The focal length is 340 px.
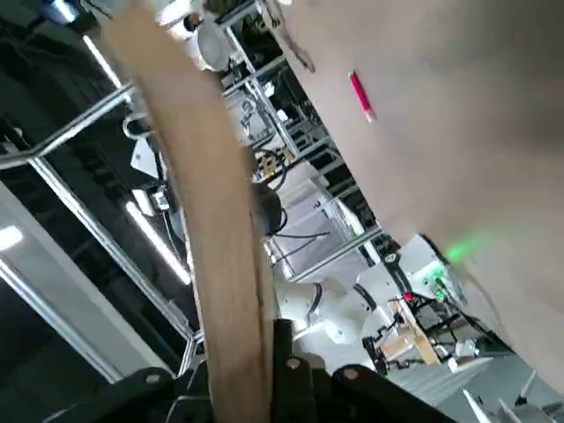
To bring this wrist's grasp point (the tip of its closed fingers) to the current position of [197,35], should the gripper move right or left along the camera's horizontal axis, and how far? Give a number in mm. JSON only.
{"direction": "left", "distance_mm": 191}

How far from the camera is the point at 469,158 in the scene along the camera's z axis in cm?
51.9

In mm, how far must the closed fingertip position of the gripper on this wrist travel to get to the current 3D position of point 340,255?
1779

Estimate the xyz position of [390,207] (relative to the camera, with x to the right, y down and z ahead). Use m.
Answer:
(0.388, -0.020, 1.228)

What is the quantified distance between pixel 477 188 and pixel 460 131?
0.359 feet

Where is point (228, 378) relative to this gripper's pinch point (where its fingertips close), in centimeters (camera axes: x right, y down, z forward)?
(-0.7, -0.7, -5.9)

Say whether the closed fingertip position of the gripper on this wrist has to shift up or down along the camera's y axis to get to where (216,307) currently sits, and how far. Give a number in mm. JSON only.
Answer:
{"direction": "up", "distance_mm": 29}

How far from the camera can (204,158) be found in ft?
0.301

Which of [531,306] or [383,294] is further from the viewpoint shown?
[383,294]

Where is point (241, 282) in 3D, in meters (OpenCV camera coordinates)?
(-0.012, 0.019, 0.095)

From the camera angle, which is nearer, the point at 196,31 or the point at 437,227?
the point at 196,31

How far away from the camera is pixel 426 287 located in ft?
3.385

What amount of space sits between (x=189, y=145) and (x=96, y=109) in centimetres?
151.4

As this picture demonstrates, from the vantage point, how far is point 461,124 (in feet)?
1.591

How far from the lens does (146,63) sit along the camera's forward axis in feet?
0.293

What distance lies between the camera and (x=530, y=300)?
1.978 ft

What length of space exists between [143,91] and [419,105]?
0.573 metres

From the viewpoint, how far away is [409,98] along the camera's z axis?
23.34 inches

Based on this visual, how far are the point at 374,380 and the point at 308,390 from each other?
0.020m

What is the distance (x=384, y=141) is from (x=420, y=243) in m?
0.356

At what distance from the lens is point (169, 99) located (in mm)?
90

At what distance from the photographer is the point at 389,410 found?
0.085m

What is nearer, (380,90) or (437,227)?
(380,90)

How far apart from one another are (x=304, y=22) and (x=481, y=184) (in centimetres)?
64.8

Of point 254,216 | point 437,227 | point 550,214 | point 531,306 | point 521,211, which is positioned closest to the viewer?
point 254,216

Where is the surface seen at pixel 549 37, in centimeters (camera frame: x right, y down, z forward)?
(22.4, -14.8, 28.5)

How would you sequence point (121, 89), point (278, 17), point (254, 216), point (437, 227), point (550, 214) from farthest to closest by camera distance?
point (121, 89), point (278, 17), point (437, 227), point (550, 214), point (254, 216)
